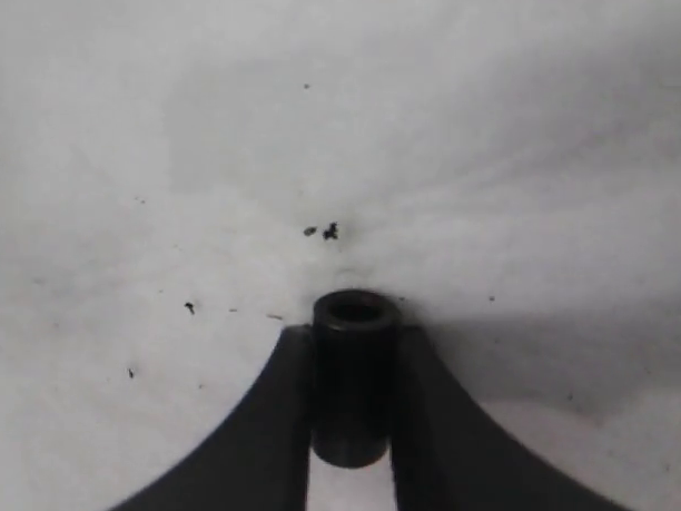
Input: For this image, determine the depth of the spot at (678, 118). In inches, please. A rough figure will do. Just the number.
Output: 4
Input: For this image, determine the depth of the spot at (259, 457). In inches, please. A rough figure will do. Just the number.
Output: 3
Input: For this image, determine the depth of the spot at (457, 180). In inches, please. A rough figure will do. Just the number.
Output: 4
